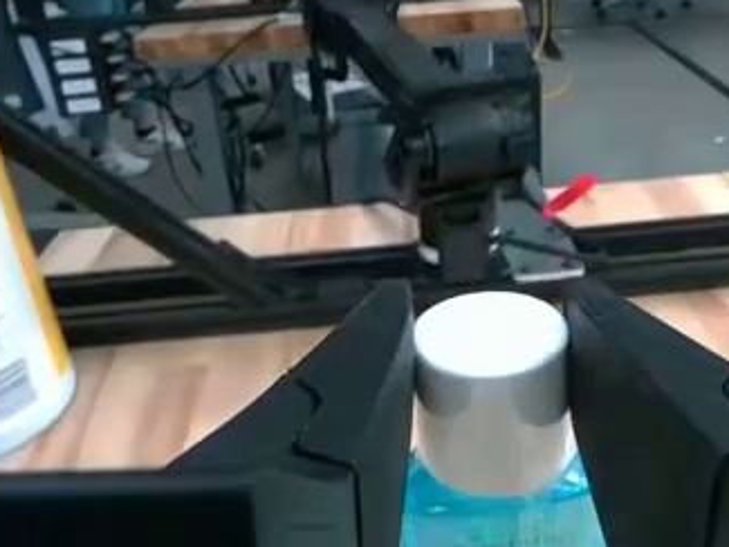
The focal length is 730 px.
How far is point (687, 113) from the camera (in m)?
3.030
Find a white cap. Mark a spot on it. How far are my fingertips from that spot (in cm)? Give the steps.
Where the fingertips would meet: at (501, 319), depth: about 10.9 cm
White cap: at (492, 335), depth: about 10.5 cm
Ahead = object depth - fingertip depth = 10.5 - 10.9 = -0.4 cm
Right of the fingertips: about -0.2 cm
Down from the fingertips: about 0.2 cm
Distance = sqrt(ahead^2 + right^2 + down^2) = sqrt((-0.4)^2 + (-0.2)^2 + 0.2^2) = 0.5 cm
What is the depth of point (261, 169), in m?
2.619
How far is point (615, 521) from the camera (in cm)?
8.8
